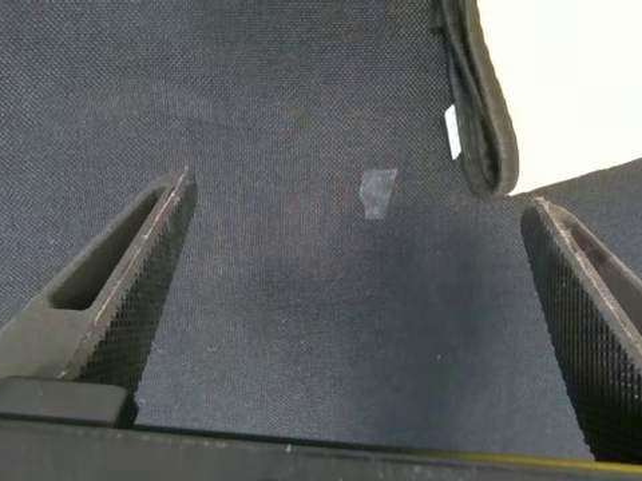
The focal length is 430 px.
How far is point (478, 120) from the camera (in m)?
0.21
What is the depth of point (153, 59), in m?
0.19
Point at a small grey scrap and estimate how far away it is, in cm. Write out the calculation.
Pixel: (379, 179)
Endpoints: (369, 217), (380, 169)
Span in the image = sqrt((380 - 369)^2 + (217 - 169)^2) = 49 px
Real span: about 2.5 cm
Distance = focal length * real span / span in the image = 430 * 2.5 / 49 = 21.9 cm
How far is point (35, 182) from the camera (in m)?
0.20
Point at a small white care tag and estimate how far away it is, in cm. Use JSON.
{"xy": [450, 115], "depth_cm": 21.9}
